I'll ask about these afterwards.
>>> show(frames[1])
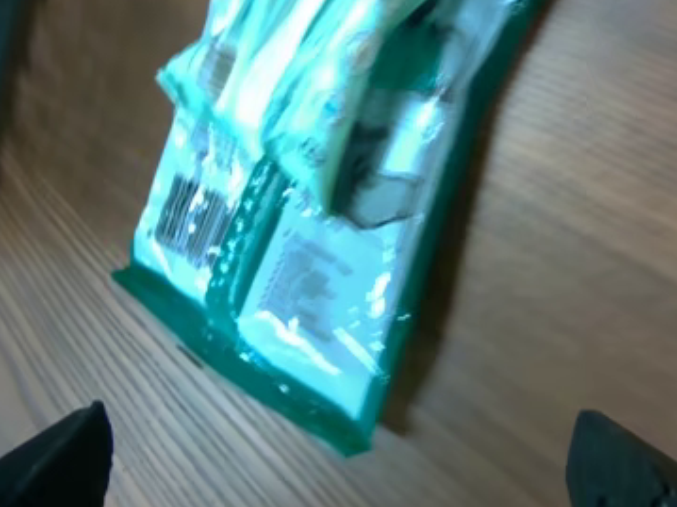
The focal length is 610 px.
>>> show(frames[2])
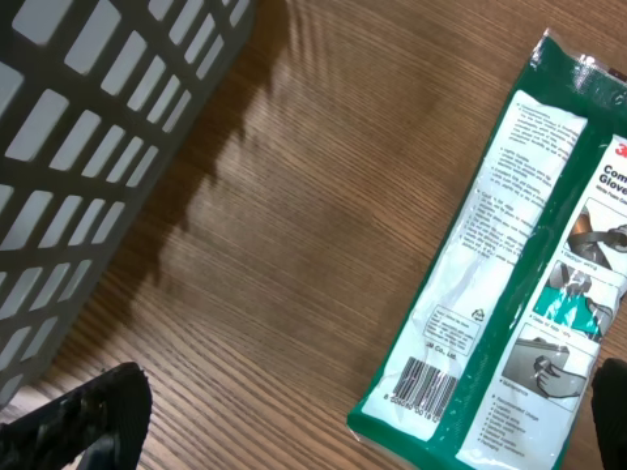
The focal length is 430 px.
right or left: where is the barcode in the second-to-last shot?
left
